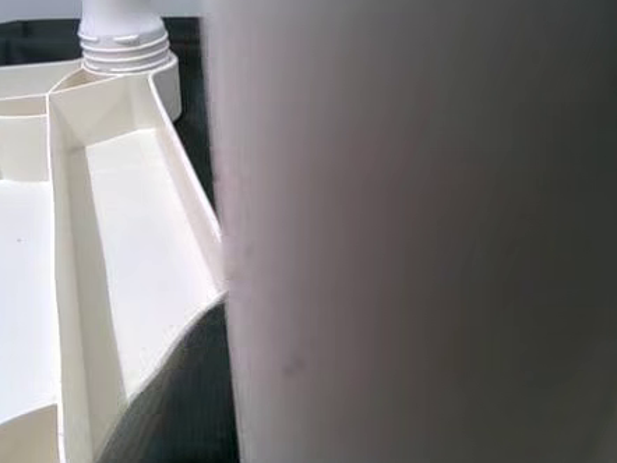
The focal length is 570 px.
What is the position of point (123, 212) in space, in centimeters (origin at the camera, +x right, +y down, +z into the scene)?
(-8.6, -0.9, 26.6)

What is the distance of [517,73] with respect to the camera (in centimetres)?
3.8

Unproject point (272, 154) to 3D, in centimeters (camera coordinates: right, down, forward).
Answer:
(-0.3, -0.7, 4.8)

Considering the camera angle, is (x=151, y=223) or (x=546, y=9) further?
(x=151, y=223)

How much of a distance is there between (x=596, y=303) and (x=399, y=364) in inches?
0.70

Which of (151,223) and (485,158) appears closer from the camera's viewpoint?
(485,158)

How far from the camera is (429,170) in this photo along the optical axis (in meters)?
0.042

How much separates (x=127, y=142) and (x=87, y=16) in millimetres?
75

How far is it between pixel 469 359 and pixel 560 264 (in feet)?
0.038

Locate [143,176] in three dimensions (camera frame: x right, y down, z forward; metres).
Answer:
(-0.085, -0.028, 0.295)

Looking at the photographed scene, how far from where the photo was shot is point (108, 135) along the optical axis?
328 mm

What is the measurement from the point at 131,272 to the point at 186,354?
0.537ft

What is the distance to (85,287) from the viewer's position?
218mm

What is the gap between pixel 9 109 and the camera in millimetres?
324

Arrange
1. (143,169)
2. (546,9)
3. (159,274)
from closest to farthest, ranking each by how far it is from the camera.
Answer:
(546,9), (159,274), (143,169)

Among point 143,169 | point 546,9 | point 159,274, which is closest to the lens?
point 546,9

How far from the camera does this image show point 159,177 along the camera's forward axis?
0.291 m

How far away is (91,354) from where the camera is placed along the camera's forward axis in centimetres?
18.3

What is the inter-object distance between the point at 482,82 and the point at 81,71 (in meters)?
0.364

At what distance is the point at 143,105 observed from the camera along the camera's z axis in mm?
328

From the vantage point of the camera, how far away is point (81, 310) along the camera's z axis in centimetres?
20.6
